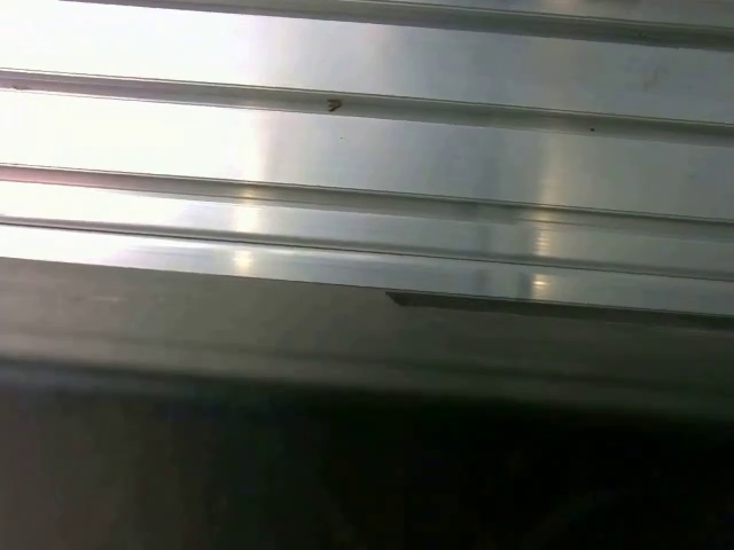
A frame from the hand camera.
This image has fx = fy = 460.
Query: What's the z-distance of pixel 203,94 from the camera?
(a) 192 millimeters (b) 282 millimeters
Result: (a)
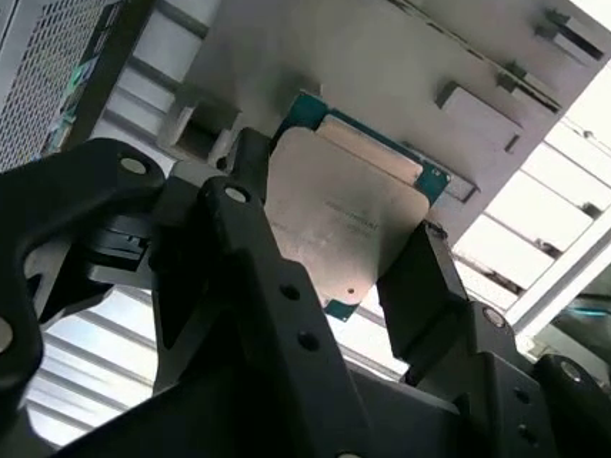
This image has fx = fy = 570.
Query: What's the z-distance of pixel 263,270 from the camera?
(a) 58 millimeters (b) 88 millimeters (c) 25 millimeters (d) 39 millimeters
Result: (b)
